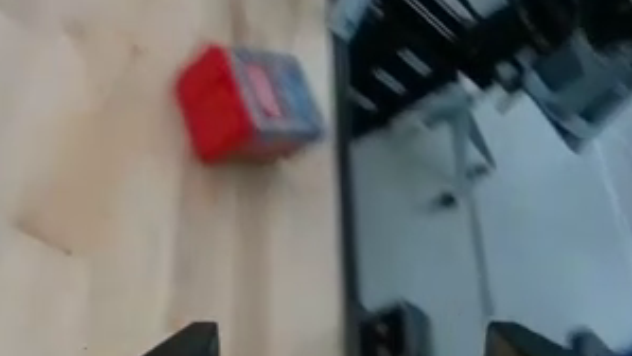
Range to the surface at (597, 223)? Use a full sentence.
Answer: The distance between the lens and the surface at (597, 223) is 3.792 metres.
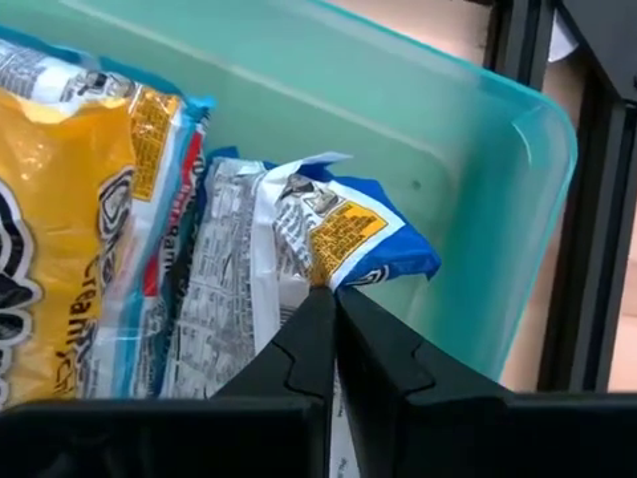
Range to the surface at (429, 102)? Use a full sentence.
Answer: The distance between the lens and the surface at (429, 102) is 0.188 metres.
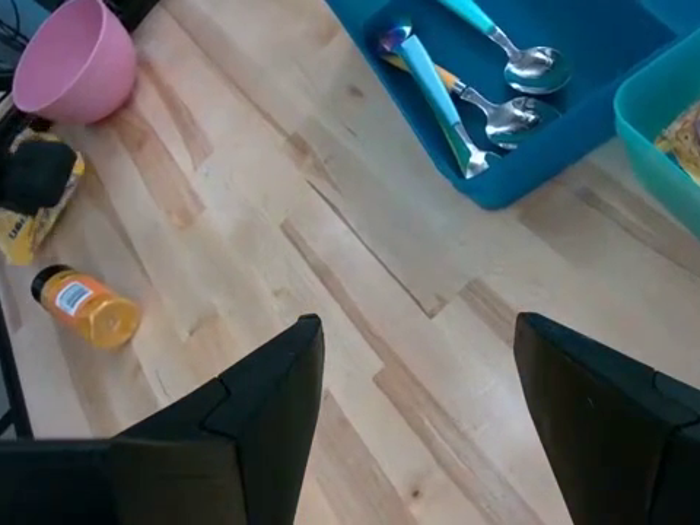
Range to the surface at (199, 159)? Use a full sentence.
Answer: The distance between the lens and the surface at (199, 159) is 0.484 metres.
